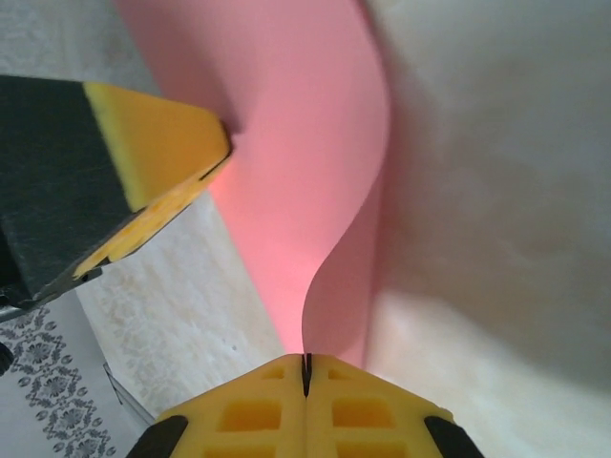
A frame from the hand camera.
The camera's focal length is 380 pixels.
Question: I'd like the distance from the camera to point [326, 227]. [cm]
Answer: 11.7 cm.

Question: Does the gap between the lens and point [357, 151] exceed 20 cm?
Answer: Nope.

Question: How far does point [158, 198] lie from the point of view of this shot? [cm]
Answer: 10.2 cm.

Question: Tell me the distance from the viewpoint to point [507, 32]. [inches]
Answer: 2.6 in.

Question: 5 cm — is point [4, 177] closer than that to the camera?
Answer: Nope.

